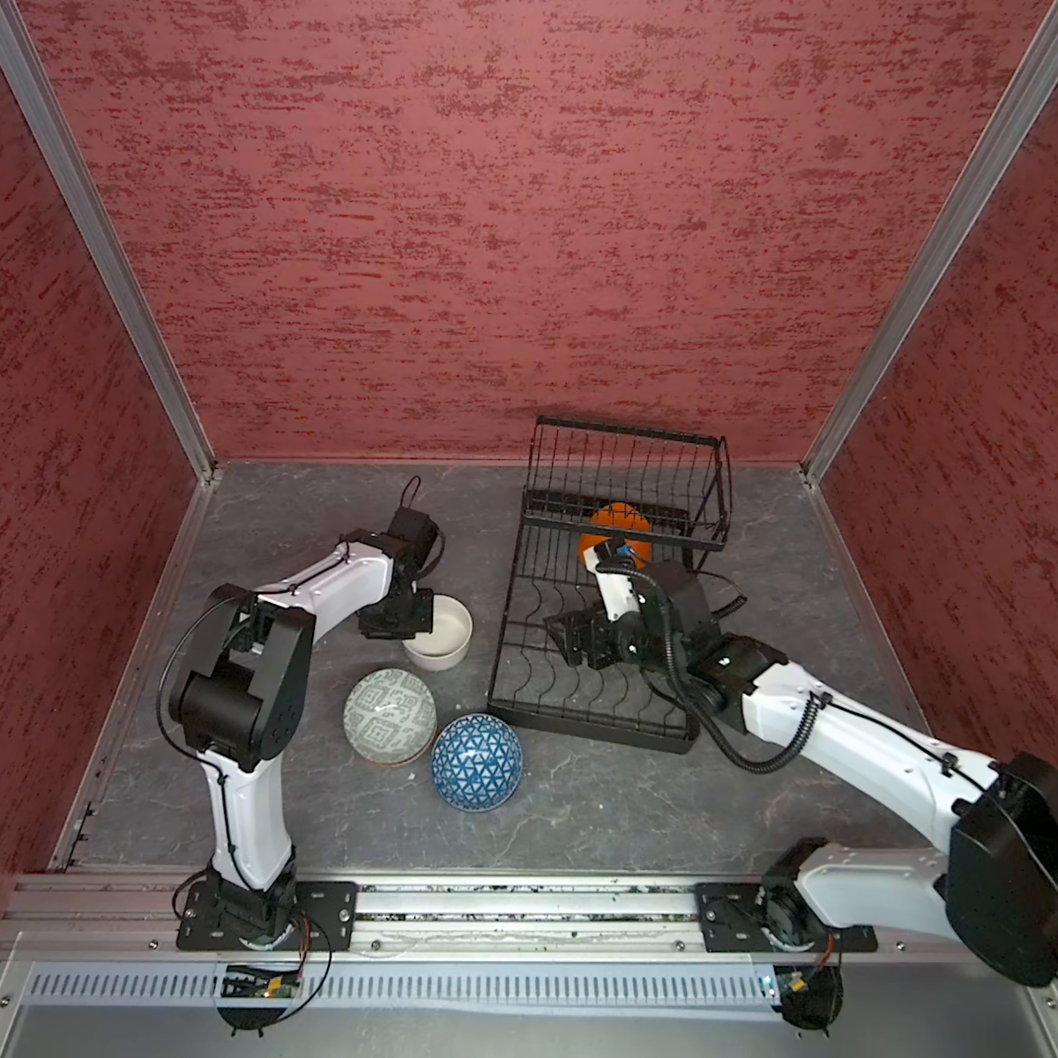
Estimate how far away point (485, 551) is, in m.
1.110
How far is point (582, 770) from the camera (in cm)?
87.1
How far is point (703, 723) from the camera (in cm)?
59.0
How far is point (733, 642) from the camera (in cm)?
63.8
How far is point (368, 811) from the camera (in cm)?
83.0
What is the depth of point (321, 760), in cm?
87.2
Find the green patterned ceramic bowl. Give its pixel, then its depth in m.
(391, 716), 0.870 m
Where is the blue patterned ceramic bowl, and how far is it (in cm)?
(477, 761), 84.5 cm
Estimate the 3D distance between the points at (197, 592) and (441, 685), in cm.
44.4
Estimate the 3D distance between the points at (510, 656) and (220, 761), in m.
0.505
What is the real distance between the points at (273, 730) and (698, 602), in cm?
41.0
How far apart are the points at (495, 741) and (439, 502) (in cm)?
49.0
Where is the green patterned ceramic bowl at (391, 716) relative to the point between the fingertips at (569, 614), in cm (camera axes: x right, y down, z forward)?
-23.9, 14.4, 2.9
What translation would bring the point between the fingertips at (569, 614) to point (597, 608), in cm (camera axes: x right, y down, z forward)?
2.2, -1.7, -8.0
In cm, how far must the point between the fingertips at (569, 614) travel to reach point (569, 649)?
9.8
